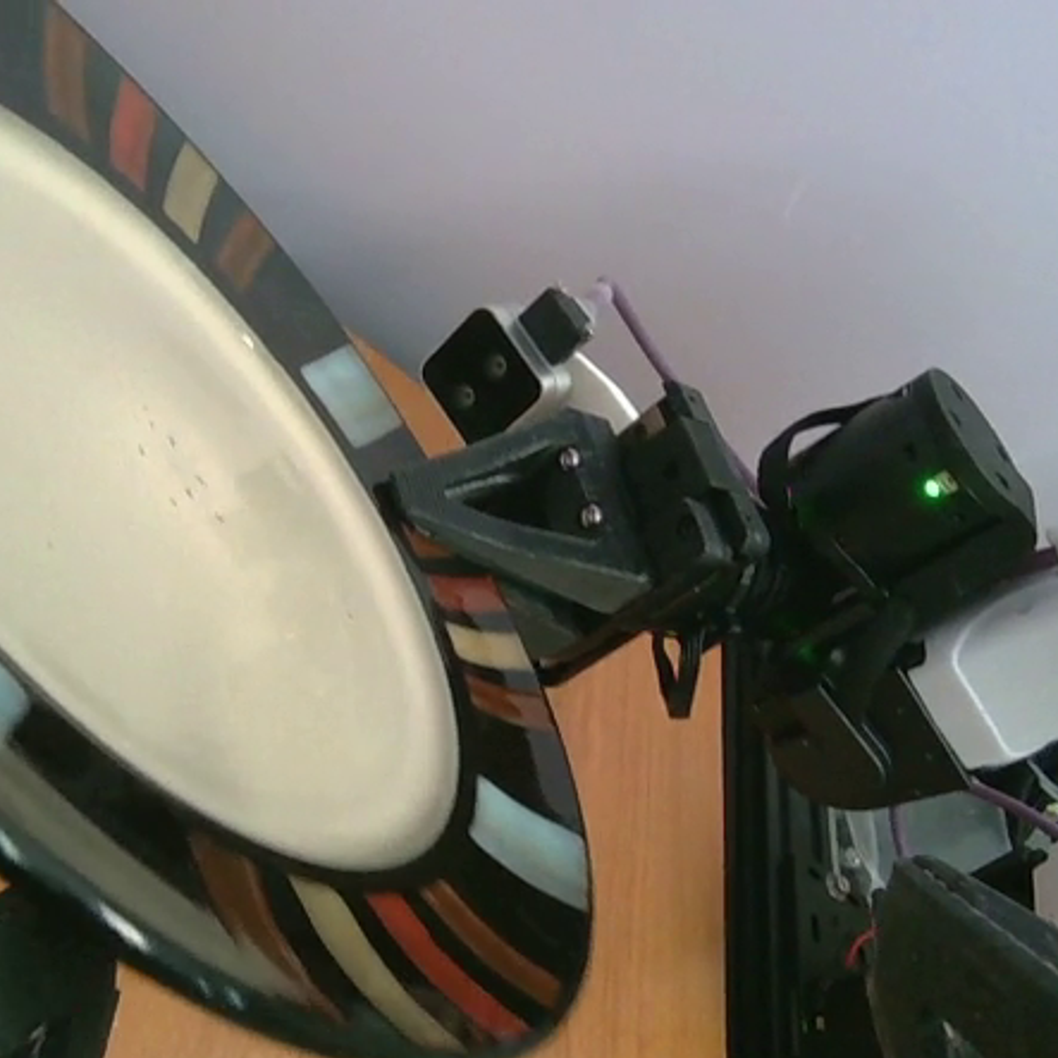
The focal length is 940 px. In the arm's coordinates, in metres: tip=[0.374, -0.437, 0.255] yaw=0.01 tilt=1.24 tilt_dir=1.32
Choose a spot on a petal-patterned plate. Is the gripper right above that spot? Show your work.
Petal-patterned plate: at (431, 956)
Spot straight below the gripper: (357, 984)
Error right in the picture ≈ 0.021 m
Error up in the picture ≈ 0.012 m
Picture right, in the arm's axes = (cos(yaw), sin(yaw)) = (cos(0.01), sin(0.01)) = (1.000, 0.010)
Picture up, in the arm's axes = (-sin(yaw), cos(yaw)) = (-0.010, 1.000)
Move = error right × picture right + error up × picture up = 0.021 × (1.000, 0.010) + 0.012 × (-0.010, 1.000) = (0.021, 0.012) m
New position = tip + move = (0.374, -0.437) + (0.021, 0.012) = (0.395, -0.425) m
Distance to move = √(0.021² + 0.012²) = 0.024 m
Lined up (within 0.02 m)? 0.024 ≥ 0.02, so no
